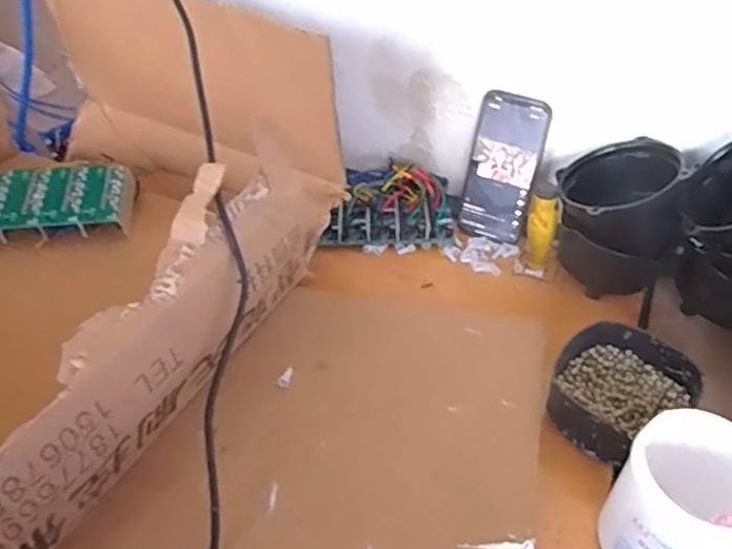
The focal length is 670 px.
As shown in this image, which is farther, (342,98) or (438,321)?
(342,98)

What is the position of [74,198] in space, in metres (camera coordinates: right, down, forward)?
(-0.267, -0.070, 0.681)

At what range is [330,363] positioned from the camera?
2.030 feet

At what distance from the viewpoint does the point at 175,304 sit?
507mm

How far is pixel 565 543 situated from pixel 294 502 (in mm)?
203

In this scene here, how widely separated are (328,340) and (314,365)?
1.28 inches

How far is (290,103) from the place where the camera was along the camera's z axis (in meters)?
0.640

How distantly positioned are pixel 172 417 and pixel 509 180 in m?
0.429

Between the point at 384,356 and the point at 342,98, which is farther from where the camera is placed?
the point at 342,98

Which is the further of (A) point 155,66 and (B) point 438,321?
(A) point 155,66

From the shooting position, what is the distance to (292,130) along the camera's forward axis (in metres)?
0.653

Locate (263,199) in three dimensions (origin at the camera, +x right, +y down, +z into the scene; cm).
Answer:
(-8.2, -6.2, 58.1)

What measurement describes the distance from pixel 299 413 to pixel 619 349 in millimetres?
297

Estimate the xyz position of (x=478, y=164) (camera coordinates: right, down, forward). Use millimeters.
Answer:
(131, -127, 767)

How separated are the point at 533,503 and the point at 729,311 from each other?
0.331 m

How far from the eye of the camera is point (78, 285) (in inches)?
25.52

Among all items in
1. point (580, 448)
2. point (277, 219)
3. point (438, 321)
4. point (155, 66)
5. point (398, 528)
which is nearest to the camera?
point (398, 528)

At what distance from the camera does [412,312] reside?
67.4 cm

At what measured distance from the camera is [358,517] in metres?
0.492

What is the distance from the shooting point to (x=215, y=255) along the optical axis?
0.535 metres

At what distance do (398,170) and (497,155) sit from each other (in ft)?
0.411

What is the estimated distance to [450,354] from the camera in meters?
0.620

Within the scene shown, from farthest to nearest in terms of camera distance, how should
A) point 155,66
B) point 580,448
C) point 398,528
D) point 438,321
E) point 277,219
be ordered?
point 155,66
point 438,321
point 277,219
point 580,448
point 398,528
